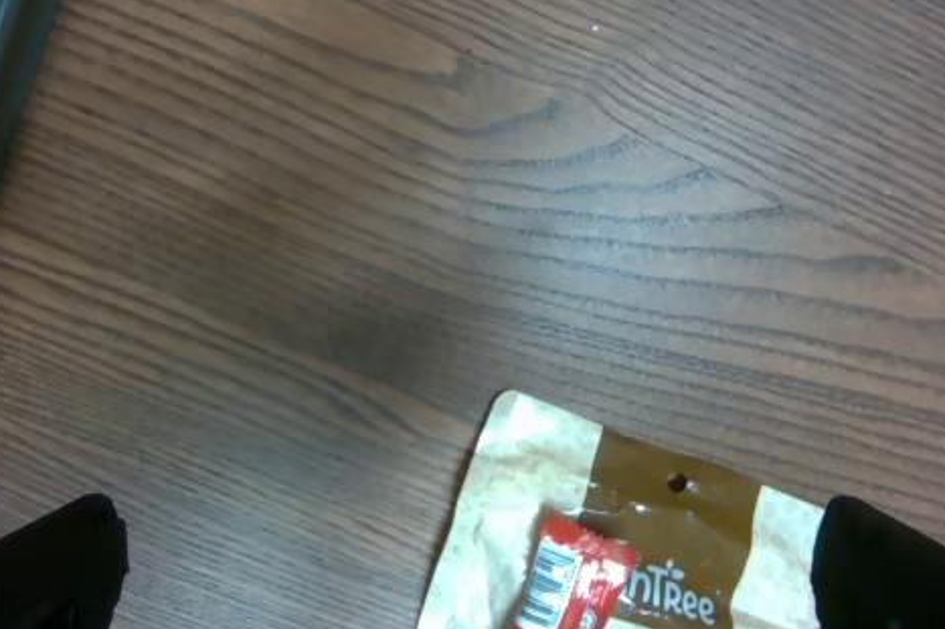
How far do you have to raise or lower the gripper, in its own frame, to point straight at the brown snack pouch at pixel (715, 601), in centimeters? 14.0 centimeters down
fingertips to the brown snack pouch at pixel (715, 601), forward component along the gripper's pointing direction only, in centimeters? 10.3 centimeters
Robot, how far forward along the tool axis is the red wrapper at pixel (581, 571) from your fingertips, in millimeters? 94 millimeters
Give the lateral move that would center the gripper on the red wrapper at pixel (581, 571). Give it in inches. 1.7 inches right
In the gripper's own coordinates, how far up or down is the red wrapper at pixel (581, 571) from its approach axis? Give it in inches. 4.5 inches down
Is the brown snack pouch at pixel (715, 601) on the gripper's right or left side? Right
